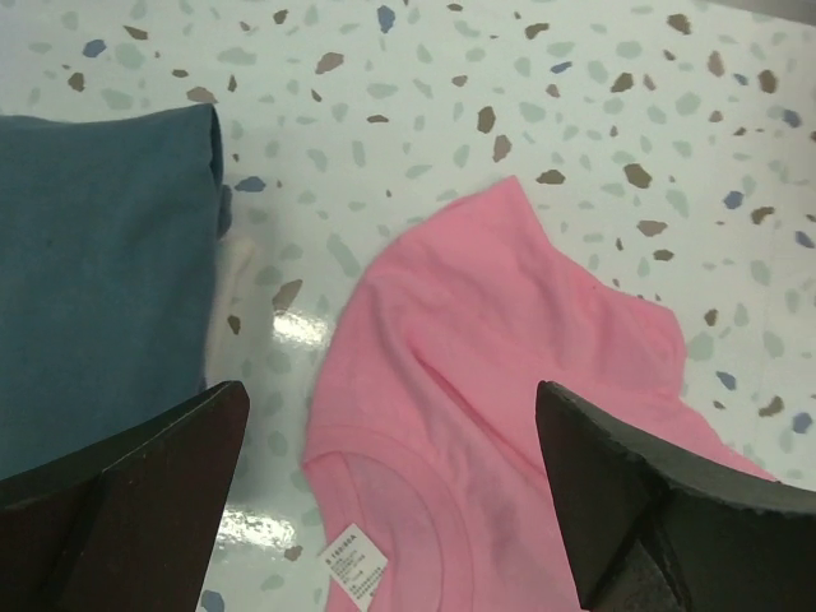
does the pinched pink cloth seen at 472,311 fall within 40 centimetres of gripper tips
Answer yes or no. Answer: yes
